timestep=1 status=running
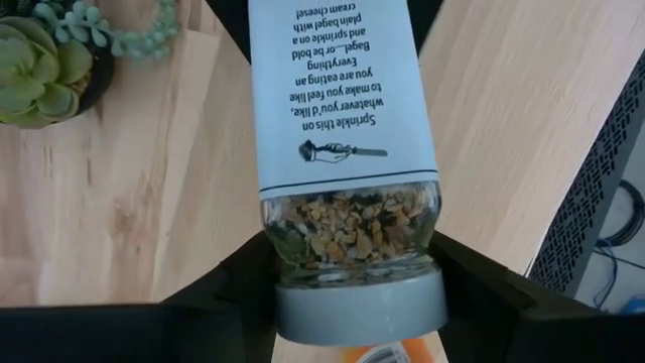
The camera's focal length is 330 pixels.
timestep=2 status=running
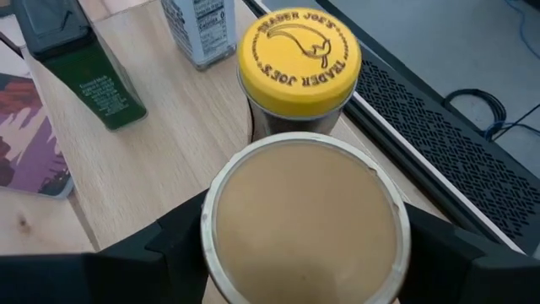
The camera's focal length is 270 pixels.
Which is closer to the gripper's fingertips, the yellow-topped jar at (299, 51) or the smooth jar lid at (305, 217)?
The smooth jar lid.

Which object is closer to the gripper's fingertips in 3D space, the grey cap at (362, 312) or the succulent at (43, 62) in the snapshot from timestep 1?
The grey cap.

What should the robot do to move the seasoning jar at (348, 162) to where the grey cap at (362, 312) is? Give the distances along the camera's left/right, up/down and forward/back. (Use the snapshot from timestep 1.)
Right by 0.1 in, down by 1.3 in, back by 0.2 in.

